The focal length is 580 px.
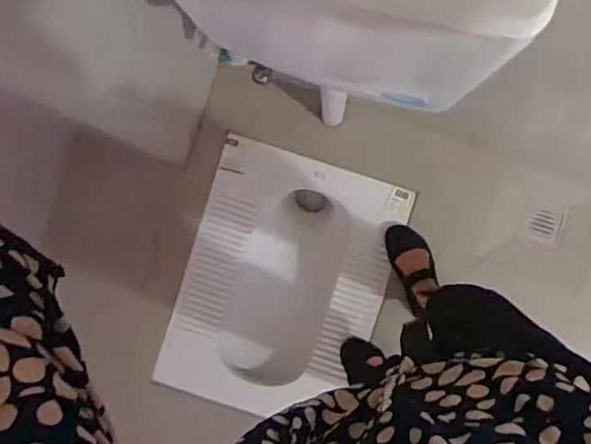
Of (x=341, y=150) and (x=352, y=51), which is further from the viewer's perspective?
(x=341, y=150)

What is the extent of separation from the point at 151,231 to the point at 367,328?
0.52 m

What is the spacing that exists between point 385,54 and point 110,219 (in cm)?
62.1

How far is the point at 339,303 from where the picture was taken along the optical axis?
130.7 centimetres

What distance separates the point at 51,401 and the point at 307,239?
1.13 meters

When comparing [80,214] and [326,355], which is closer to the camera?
[80,214]

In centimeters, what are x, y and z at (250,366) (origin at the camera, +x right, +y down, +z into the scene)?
(-10.2, 33.4, 134.1)

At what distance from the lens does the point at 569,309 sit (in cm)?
129.7

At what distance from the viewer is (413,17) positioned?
0.46 m

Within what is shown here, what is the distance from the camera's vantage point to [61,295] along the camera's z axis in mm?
1095

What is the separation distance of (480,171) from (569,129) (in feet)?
0.71

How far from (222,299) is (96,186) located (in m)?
0.40

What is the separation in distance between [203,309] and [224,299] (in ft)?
0.17

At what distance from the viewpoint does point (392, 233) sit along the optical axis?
128.7 centimetres

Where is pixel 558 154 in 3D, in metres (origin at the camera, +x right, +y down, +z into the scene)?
(0.589, -0.151, 1.274)

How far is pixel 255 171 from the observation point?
4.384 ft

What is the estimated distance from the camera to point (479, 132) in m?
1.26

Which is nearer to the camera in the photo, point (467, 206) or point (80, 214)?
point (80, 214)

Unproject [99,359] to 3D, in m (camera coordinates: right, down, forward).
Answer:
(-0.402, 0.282, 1.207)

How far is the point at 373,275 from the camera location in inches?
51.32

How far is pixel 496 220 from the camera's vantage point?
1289 millimetres
